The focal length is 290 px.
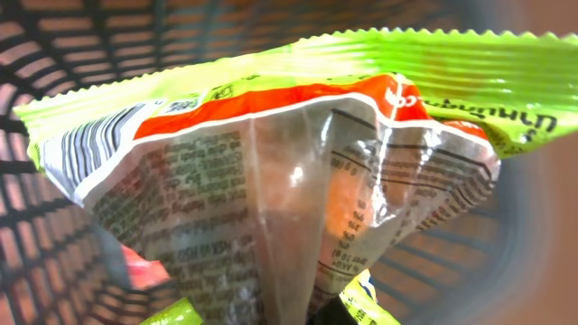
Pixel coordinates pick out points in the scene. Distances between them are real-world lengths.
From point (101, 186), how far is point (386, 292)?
0.931 ft

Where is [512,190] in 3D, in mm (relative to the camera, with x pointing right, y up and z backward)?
(220, -27, -287)

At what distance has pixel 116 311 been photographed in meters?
0.305

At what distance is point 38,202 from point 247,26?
0.225 meters

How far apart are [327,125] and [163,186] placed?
0.139 feet

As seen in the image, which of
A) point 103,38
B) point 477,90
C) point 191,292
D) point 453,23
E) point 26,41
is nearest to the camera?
point 191,292

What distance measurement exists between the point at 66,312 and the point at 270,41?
0.295 meters

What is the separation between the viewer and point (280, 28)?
0.895 ft

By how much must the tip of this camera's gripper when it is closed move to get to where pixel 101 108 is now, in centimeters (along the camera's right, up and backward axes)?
(-6.4, 5.2, -0.5)

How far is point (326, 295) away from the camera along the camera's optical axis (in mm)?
64

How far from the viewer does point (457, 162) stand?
7.2 centimetres

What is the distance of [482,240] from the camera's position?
296mm

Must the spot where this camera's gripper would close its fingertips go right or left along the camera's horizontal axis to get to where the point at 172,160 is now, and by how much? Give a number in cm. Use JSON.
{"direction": "left", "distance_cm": 2.7}

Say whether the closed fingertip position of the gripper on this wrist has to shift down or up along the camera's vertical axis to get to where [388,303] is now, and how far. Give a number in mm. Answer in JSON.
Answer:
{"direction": "down", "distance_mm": 99}

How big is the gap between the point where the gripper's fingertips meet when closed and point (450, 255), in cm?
27.2

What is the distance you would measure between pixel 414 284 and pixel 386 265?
3.8 cm

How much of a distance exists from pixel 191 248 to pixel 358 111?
50 millimetres

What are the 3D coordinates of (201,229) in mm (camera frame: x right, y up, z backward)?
(-20, -15, -65)

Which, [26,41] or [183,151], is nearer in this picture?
[183,151]

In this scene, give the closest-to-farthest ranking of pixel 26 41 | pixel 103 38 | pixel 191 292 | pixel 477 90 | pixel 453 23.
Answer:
pixel 191 292
pixel 477 90
pixel 26 41
pixel 103 38
pixel 453 23

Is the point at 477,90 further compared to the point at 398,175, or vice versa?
the point at 477,90

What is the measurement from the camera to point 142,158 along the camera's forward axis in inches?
3.02

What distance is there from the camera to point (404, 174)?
0.233 feet

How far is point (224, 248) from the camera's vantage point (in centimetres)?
6.4

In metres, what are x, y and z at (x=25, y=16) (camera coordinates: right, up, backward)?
(-0.160, 0.089, -0.177)

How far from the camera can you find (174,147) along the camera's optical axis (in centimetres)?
7.3

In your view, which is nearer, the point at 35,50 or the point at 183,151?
the point at 183,151
